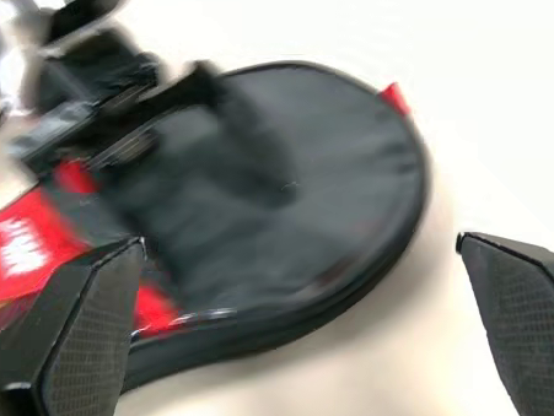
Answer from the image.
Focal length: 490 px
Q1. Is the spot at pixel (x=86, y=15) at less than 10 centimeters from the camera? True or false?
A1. False.

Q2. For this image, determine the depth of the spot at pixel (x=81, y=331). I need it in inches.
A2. Its depth is about 2.7 inches.

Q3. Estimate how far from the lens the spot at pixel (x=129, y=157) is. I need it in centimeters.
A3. About 23.1 centimeters from the camera.

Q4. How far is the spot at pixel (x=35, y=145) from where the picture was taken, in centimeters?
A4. 19.8 centimeters or so.

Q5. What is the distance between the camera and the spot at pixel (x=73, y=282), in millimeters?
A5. Around 74 millimeters.

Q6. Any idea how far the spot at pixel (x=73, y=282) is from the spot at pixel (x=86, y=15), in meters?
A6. They're about 0.154 meters apart.

